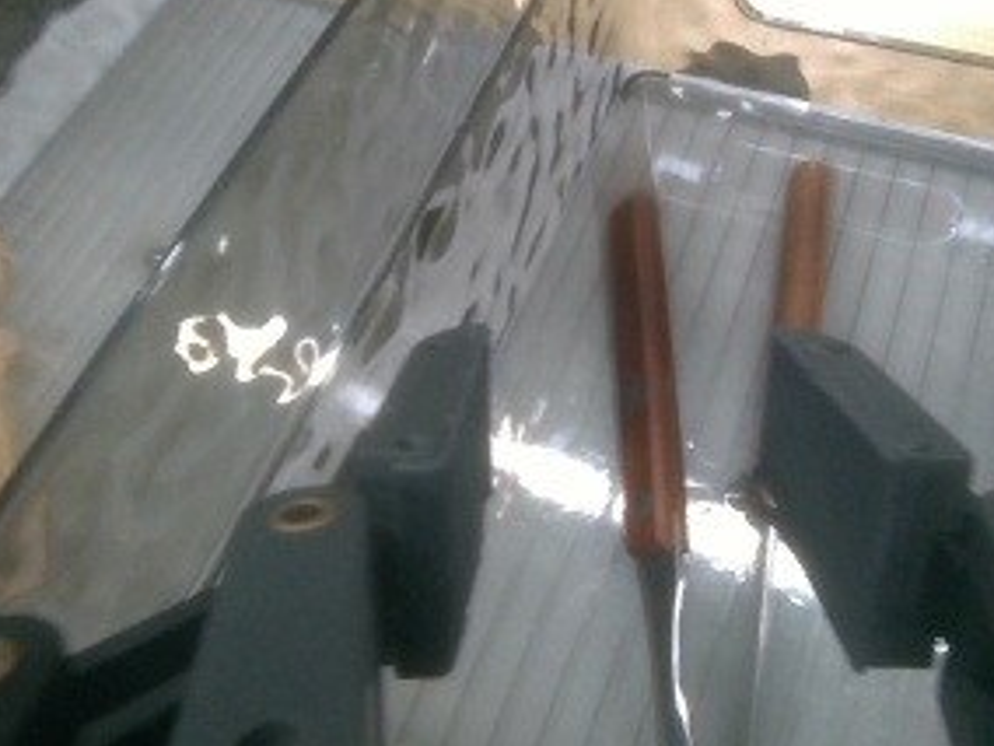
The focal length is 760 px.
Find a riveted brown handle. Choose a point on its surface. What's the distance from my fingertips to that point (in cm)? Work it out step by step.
Where the fingertips would meet: pixel (619, 377), depth ≈ 11.2 cm
Riveted brown handle: pixel (656, 534), depth ≈ 18.3 cm
Ahead = object depth - fingertip depth = 18.3 - 11.2 = 7.1 cm
Right of the fingertips ≈ 1.5 cm
Down from the fingertips ≈ 4.2 cm
Total distance = √(ahead² + right² + down²) = √(7.1² + 1.5² + 4.2²) = 8.4 cm
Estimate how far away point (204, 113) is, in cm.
27.0
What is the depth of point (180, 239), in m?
0.152
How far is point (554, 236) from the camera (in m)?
0.231
